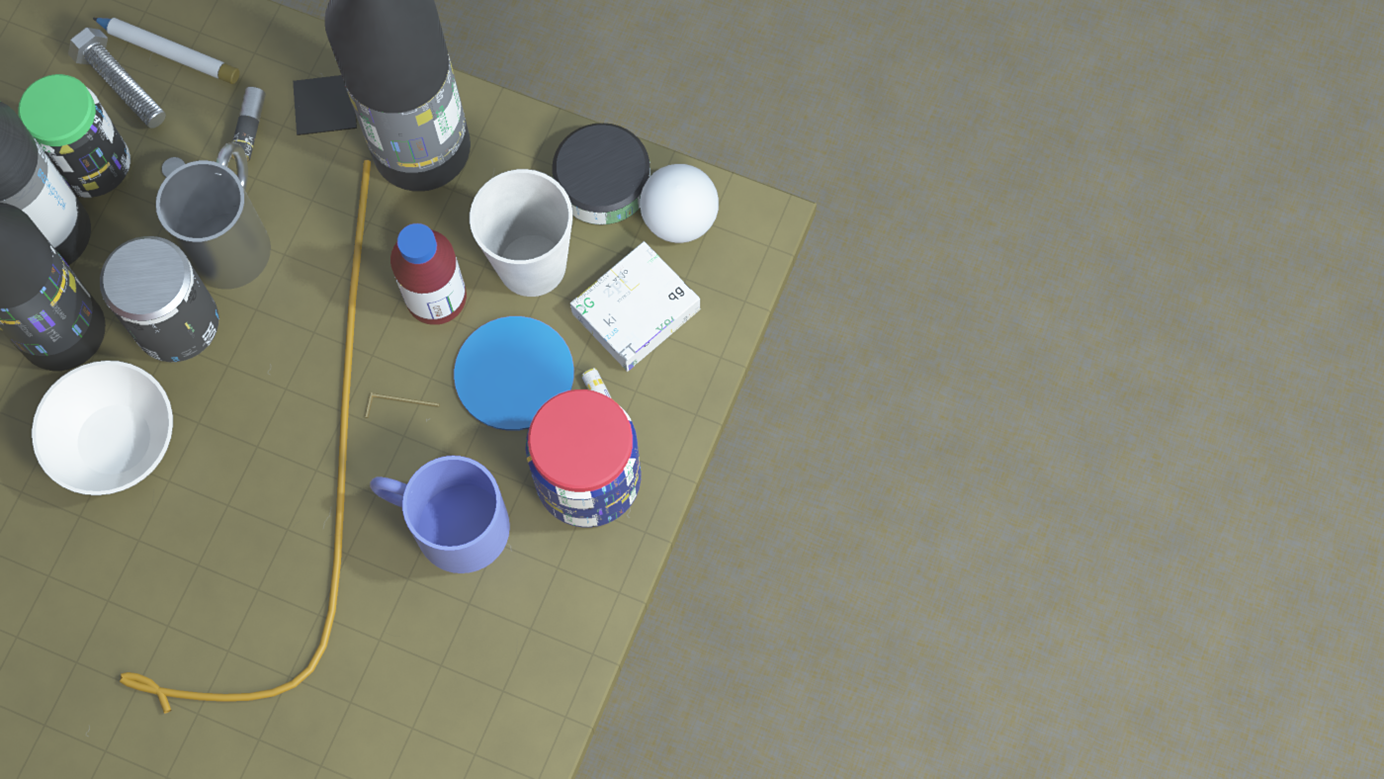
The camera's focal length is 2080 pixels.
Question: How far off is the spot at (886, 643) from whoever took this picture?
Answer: roughly 2.35 m

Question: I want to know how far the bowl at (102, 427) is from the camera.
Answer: roughly 1.76 m

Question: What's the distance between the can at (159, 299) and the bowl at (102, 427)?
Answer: roughly 0.15 m

